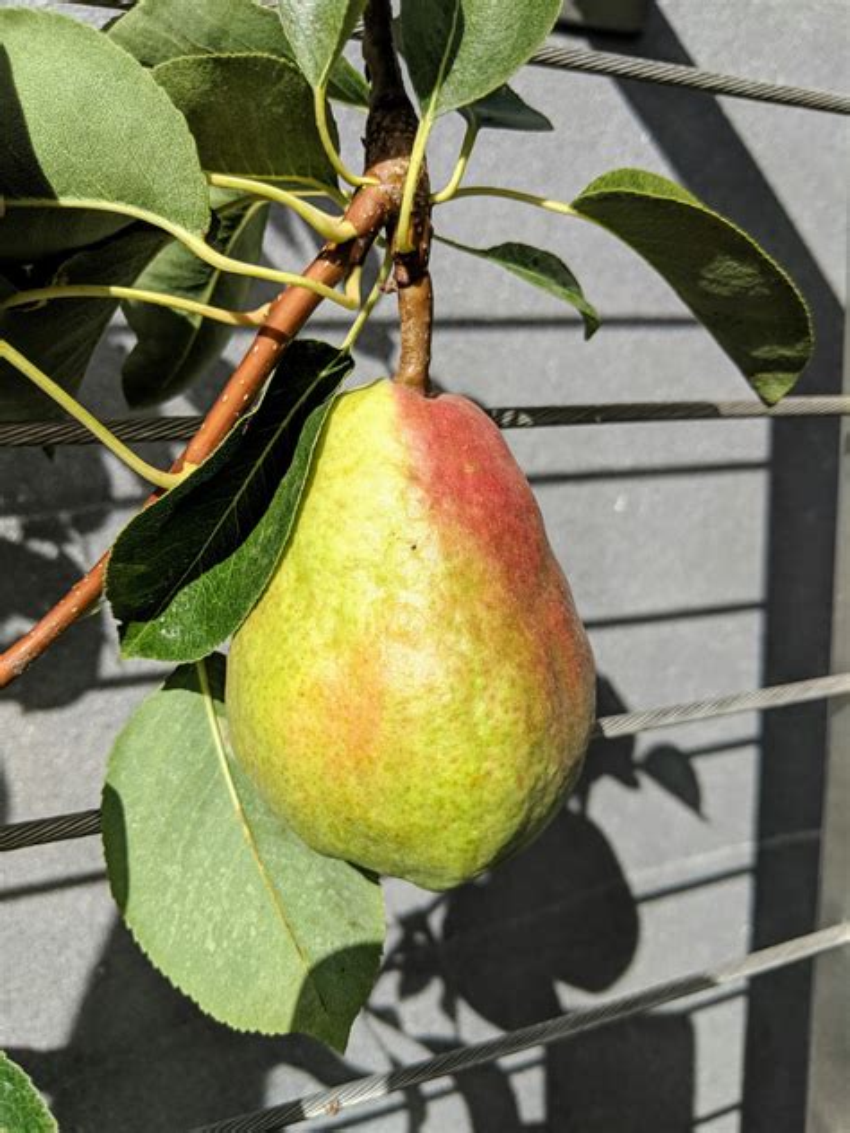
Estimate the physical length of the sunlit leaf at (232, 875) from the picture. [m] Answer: Maybe 0.083m.
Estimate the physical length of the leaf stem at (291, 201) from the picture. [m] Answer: Maybe 0.031m.
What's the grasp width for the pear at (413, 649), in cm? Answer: About 6.8cm across.
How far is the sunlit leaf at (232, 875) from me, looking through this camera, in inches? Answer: Roughly 15.4in.
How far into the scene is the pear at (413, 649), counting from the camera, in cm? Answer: Roughly 34.0cm.
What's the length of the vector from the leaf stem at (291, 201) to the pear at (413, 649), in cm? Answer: Best guess: 8.7cm.
